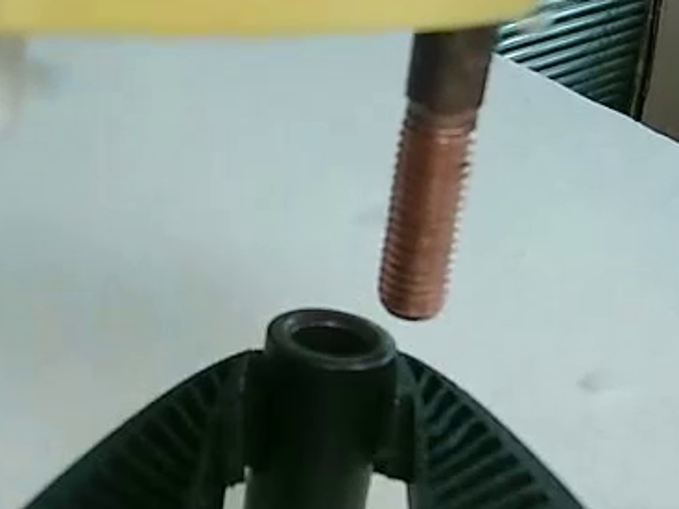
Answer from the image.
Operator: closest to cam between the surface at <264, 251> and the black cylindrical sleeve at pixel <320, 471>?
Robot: black cylindrical sleeve at pixel <320, 471>
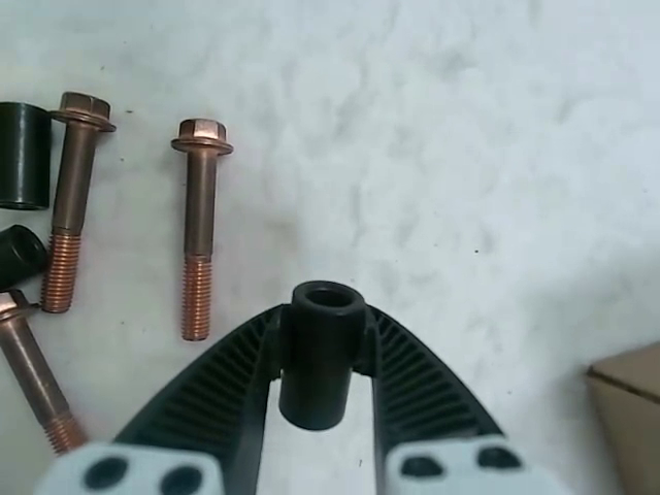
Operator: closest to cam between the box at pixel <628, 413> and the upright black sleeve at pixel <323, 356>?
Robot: upright black sleeve
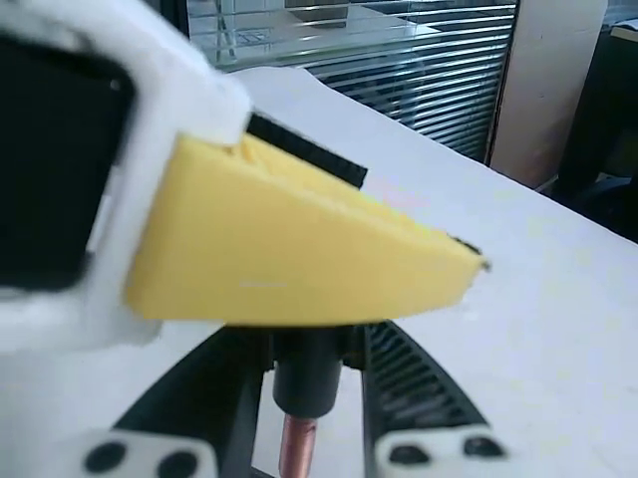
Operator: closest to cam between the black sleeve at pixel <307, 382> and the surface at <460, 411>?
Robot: surface at <460, 411>
